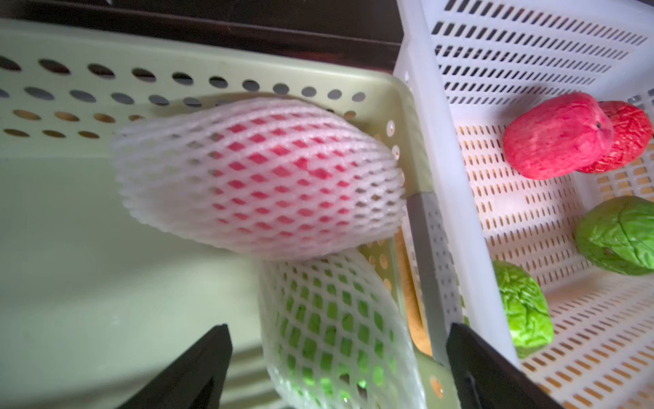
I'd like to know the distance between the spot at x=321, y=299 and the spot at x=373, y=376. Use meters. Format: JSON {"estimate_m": 0.036}
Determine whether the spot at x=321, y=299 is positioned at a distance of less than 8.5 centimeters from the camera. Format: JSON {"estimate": false}
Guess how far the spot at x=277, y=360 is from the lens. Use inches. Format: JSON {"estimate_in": 4.2}
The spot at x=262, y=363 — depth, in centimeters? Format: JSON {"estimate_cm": 15.0}
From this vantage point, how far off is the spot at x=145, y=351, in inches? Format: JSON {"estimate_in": 5.2}
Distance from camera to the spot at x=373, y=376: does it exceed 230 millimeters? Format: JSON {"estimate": false}
